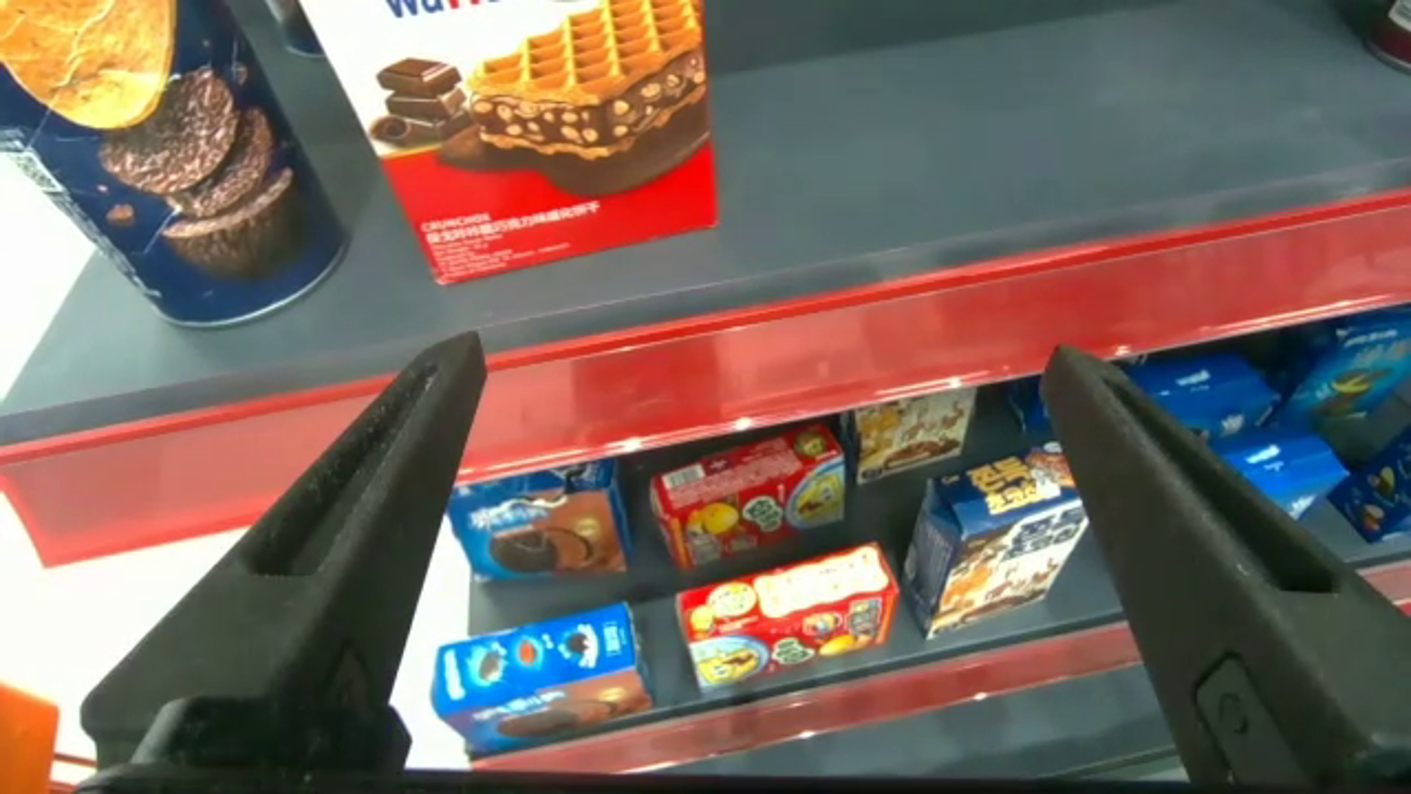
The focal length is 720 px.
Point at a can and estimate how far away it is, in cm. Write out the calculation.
Pixel: (144, 124)
Opposite edges: (54, 201), (270, 91)
Span in pixels = √((270 - 54)² + (201 - 91)²) = 242 px
Real span ≈ 6.8 cm
Depth = focal length × real span / span in pixels = 720 × 6.8 / 242 = 20.2 cm
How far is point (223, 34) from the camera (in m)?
0.201
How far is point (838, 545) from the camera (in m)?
0.615
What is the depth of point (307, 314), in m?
0.240
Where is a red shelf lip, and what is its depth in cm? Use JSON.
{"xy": [894, 695], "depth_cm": 54.6}
